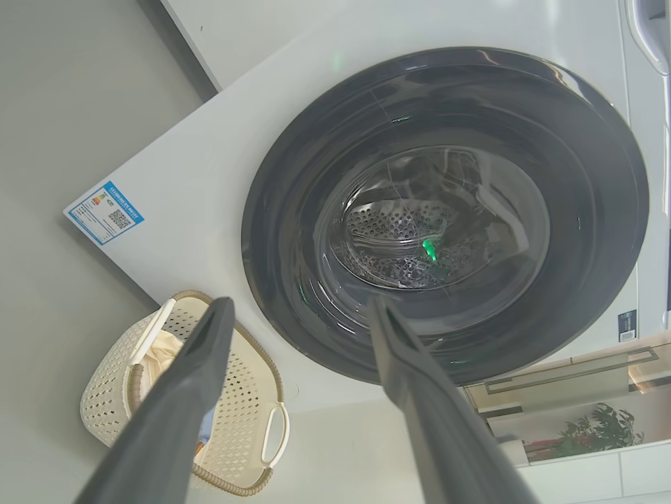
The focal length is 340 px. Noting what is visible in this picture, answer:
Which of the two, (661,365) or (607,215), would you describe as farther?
(661,365)

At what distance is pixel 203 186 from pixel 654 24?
0.492m

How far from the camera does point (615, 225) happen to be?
415mm

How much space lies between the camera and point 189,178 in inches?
16.54

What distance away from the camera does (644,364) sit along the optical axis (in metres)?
3.322

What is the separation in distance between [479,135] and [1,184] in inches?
23.97

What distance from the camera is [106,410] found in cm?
35.4

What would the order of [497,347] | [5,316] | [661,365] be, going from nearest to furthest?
[5,316], [497,347], [661,365]

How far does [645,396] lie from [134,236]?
14.620 feet

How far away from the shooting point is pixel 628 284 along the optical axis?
19.79 inches

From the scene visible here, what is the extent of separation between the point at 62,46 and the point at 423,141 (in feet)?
2.296

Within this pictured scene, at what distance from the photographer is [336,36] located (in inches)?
13.46

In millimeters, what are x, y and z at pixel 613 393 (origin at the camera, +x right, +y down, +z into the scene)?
(2644, 1344, 3384)

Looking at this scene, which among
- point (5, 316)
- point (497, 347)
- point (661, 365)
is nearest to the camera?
point (5, 316)

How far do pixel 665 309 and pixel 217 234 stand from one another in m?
0.655

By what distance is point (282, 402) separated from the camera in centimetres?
58.0

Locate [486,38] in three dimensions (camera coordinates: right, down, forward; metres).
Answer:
(0.140, -0.198, 0.338)

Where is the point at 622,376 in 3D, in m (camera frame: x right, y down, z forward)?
(2.719, 1.186, 3.385)

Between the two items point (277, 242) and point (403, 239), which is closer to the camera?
point (277, 242)

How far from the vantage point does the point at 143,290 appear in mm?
563

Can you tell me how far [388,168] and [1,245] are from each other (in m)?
0.503

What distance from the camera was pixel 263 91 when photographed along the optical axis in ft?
1.207

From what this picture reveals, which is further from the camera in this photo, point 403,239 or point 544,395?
point 544,395
